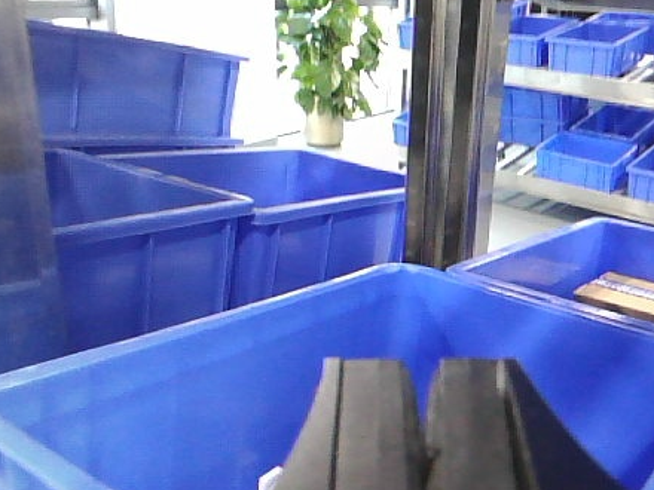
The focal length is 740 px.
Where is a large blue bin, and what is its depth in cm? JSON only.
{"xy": [112, 88], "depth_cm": 117.7}
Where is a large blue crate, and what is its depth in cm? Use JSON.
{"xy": [118, 459], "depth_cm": 46.3}
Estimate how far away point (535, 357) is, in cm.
66.5
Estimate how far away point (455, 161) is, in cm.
103.2
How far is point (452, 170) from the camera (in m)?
1.038
